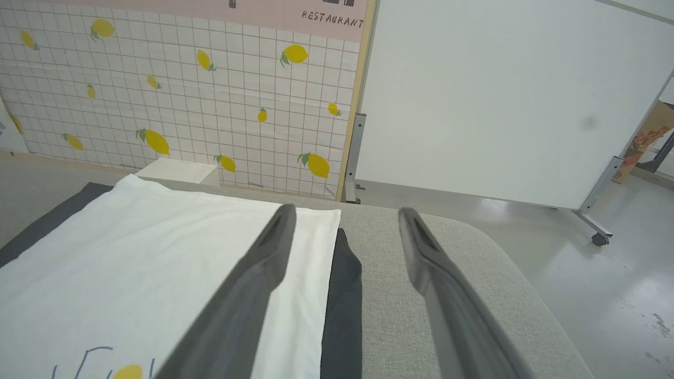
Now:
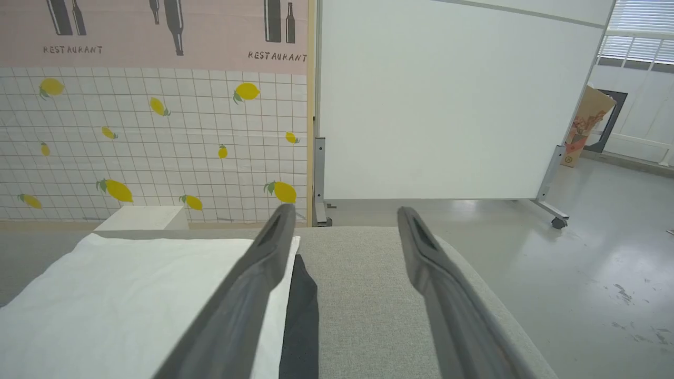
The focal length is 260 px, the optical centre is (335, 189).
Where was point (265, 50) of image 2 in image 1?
[320, 11]
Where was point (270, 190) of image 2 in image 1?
[304, 162]
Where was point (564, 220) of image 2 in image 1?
[606, 237]
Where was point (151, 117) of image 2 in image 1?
[195, 71]
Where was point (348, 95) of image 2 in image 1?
[398, 72]
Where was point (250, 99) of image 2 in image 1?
[298, 63]
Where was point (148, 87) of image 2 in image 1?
[196, 38]
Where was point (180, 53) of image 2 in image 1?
[232, 6]
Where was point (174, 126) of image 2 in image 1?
[217, 83]
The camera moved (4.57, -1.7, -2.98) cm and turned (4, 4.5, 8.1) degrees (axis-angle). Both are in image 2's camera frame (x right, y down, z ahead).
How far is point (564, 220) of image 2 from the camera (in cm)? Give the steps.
Match in image 1: (606, 237)
Lens distortion: too large to triangulate
Depth by eye: about 115.2 cm
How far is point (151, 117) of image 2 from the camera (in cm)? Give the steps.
Match in image 1: (195, 71)
Lens distortion: small
Without the rotation = (195, 71) rotated by (-4, -4.5, -8.1) degrees = (157, 110)
Parallax in y = 110 - 117 = -7 px, too small to triangulate
Depth by eye: about 82.0 cm
